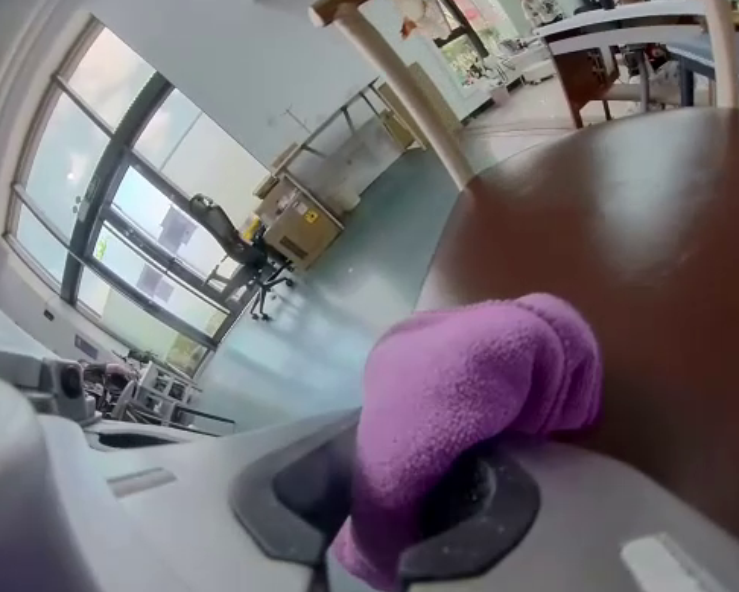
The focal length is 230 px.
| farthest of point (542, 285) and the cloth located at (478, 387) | point (542, 285) |
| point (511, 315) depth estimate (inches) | 2.5 |
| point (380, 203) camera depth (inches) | 68.4 |
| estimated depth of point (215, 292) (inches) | 111.4 |
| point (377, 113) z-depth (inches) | 75.6 |
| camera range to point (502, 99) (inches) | 76.7 |
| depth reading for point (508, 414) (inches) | 2.2 |
